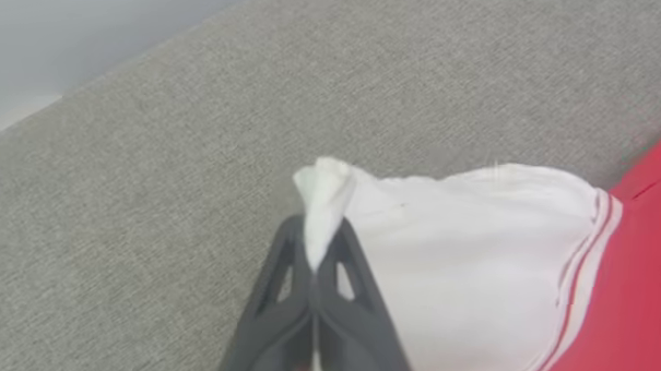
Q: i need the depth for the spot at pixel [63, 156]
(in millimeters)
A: approximately 279 millimeters
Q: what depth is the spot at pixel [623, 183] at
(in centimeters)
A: approximately 26.6 centimeters
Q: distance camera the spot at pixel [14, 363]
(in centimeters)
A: approximately 22.5 centimeters
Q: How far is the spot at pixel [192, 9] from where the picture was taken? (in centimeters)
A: approximately 49.4 centimeters
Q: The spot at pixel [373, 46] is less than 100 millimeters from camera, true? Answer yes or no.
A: no
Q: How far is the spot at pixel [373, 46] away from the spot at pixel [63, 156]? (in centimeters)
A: approximately 17.8 centimeters
